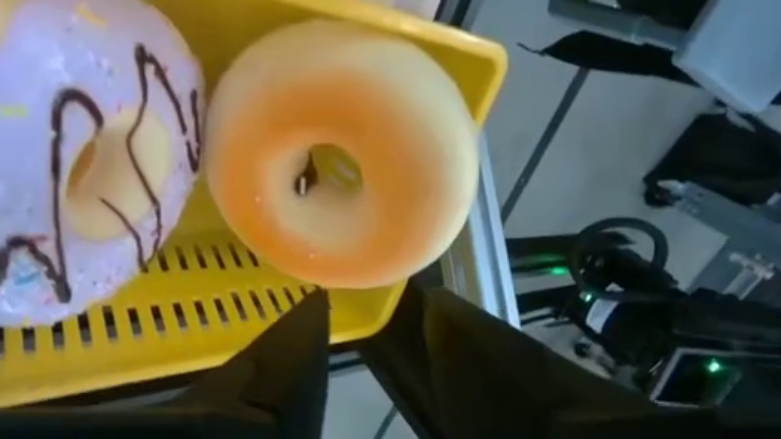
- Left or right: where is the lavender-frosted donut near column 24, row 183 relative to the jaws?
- left
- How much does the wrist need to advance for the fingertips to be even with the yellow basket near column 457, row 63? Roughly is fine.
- 0.05 m
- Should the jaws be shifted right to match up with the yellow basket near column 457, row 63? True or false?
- true
